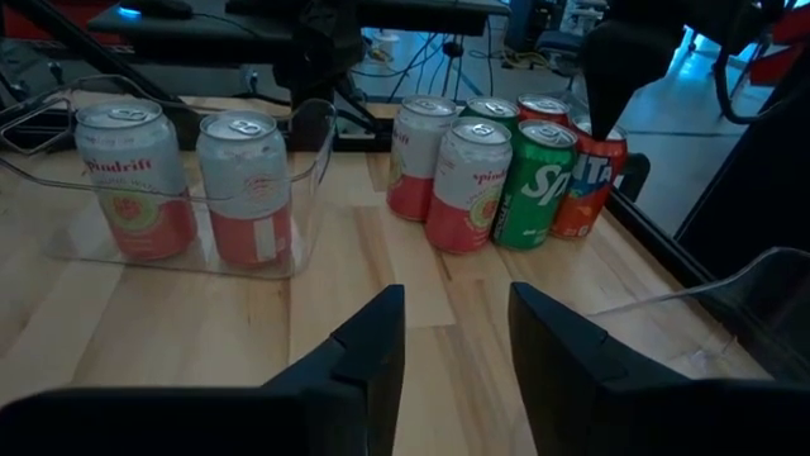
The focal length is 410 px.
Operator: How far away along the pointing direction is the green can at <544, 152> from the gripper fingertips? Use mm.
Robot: 269 mm
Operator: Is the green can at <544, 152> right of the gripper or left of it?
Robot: right
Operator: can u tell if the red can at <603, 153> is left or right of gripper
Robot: right
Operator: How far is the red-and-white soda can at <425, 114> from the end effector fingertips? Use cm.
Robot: 30.2 cm
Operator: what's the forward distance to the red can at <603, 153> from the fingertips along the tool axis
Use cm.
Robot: 29.4 cm
